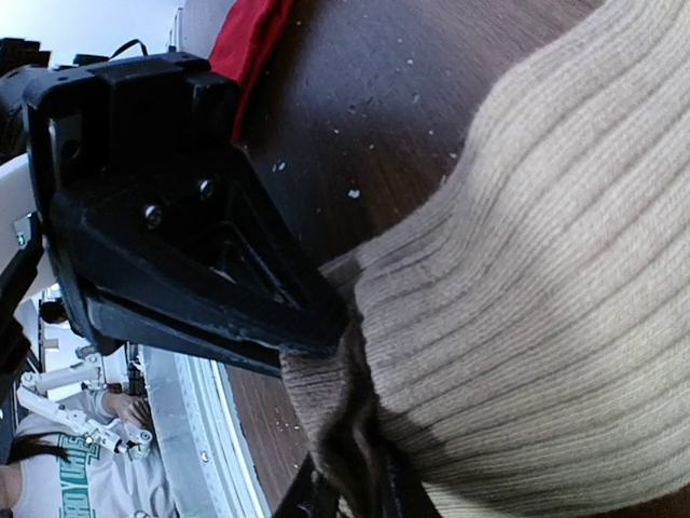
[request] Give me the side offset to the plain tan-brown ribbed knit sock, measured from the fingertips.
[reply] 3.2cm to the right, roughly.
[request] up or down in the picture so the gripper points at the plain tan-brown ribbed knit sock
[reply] Looks like up.
